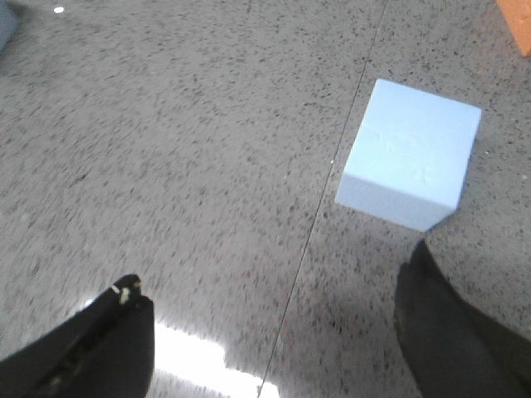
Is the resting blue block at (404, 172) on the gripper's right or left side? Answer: right
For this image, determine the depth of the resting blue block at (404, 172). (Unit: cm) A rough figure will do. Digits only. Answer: 22
